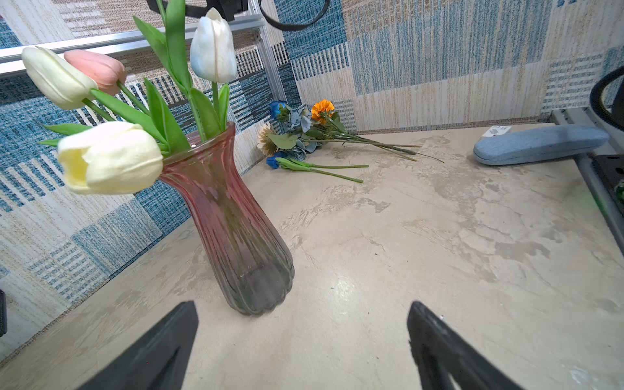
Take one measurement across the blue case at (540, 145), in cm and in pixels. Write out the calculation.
Actual span: about 5.1 cm
Edge pixels: (538, 128), (543, 159)
Span in pixels = sqrt((543 - 538)^2 + (159 - 128)^2) = 31 px
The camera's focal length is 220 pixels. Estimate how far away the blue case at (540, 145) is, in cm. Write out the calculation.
Distance = focal length * actual span / span in pixels = 220 * 5.1 / 31 = 36.2 cm
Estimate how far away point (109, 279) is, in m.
0.488
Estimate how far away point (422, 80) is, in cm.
57.1
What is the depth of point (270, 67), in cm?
79.2
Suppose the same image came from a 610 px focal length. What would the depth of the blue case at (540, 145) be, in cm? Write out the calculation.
Distance = focal length * actual span / span in pixels = 610 * 5.1 / 31 = 100.4 cm
